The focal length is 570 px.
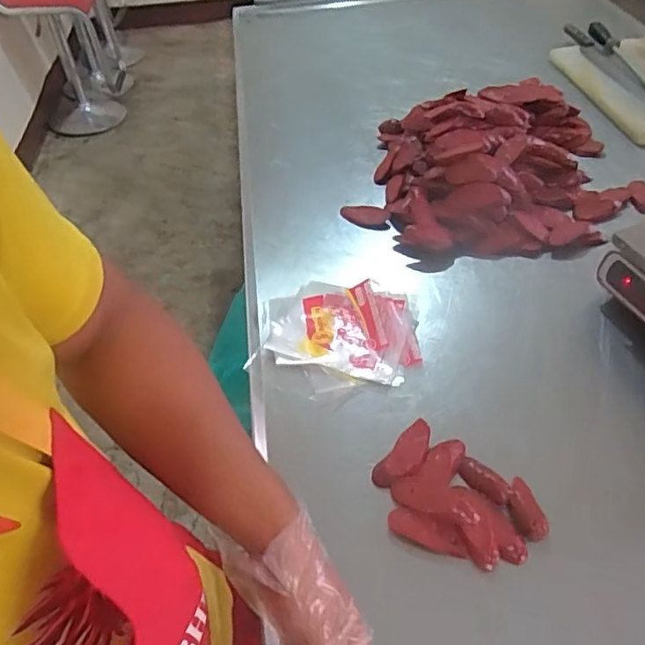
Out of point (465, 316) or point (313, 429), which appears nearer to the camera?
point (313, 429)

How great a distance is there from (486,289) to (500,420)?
223 mm

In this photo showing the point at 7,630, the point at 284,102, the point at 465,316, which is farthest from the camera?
the point at 284,102

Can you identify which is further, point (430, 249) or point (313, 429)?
point (430, 249)

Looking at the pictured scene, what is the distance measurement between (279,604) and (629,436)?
495 millimetres

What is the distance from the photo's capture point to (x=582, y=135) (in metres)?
1.109

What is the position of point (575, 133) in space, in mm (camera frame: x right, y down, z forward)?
(509, -381, 1099)

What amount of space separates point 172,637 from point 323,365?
0.465 m

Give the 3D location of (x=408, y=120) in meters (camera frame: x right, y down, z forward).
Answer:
(0.178, -0.410, 1.129)

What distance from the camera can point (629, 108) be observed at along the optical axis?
114.1 centimetres

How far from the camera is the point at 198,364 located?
48.5cm

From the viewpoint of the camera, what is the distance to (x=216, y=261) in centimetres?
215.5

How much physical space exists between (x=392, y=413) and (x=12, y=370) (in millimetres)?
523

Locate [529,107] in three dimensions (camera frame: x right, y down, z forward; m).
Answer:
(0.406, -0.420, 1.074)

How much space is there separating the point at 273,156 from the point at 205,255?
1010 millimetres

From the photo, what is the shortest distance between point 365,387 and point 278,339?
0.148 meters

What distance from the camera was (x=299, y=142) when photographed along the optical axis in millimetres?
1279

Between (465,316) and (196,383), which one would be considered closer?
(196,383)

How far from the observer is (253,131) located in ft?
4.366

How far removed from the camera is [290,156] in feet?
3.996

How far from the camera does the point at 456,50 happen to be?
140.3 centimetres

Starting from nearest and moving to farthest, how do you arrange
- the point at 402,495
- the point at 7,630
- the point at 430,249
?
the point at 7,630
the point at 402,495
the point at 430,249

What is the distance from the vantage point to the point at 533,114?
107.7cm
